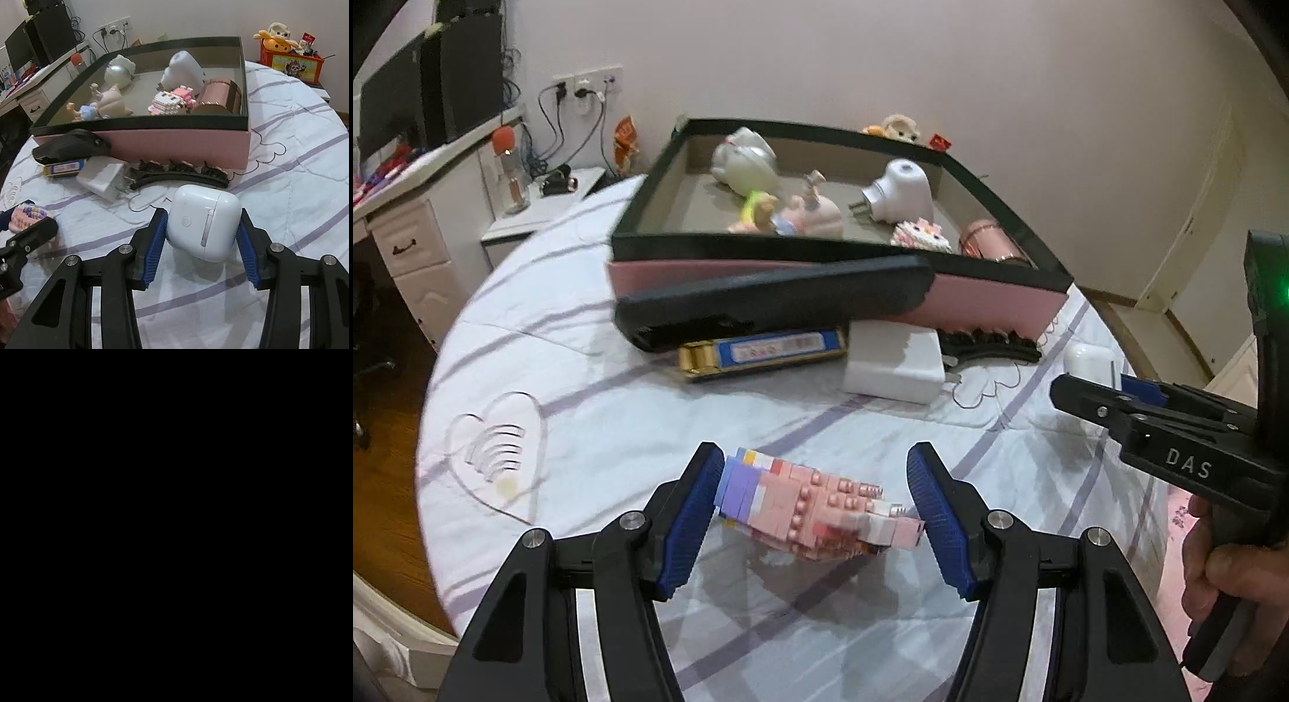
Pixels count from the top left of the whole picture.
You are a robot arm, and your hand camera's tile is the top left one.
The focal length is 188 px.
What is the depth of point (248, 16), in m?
0.77
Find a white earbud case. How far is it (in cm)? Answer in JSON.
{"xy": [203, 222], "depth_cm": 9.8}
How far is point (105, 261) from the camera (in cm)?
6.5
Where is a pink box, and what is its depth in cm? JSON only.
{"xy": [172, 144], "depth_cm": 15.5}
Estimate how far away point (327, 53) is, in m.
0.82
